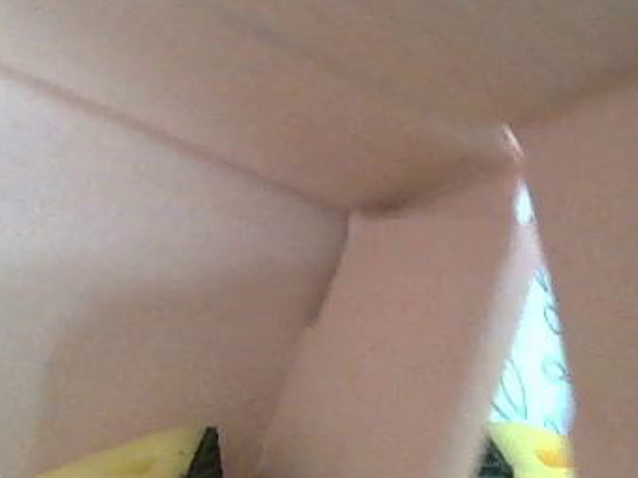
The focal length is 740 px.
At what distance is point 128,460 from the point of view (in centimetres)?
8.2

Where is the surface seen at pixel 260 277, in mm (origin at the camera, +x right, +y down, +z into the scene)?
(-8, 5, 106)

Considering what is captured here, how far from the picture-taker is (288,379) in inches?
4.21

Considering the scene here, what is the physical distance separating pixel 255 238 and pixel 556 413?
66 millimetres

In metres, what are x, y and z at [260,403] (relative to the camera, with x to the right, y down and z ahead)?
(-0.008, 0.023, 0.107)

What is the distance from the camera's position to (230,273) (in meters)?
0.10

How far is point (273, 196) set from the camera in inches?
4.18

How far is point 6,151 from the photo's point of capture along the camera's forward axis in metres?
0.10

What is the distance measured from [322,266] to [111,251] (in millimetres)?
30

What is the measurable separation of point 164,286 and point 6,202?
0.92 inches

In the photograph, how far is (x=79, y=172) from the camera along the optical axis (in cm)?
9.7

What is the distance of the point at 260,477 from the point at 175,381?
1.8 centimetres

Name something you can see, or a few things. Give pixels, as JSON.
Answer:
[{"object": "narrow pink strip", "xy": [381, 386]}]

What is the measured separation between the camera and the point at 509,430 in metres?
0.09

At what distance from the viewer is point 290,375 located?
0.351 feet
